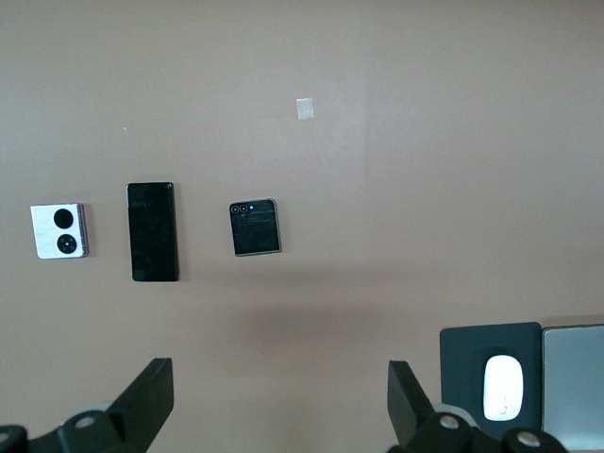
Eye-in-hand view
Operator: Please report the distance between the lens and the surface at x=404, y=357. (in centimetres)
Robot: 59.6
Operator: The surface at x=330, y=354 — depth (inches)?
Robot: 23.6
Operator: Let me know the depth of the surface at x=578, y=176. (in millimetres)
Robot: 551
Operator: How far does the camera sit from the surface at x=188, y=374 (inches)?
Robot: 24.0
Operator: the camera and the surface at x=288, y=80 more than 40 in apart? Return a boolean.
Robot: false
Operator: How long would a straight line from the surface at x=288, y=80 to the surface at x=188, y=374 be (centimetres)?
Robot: 50.0
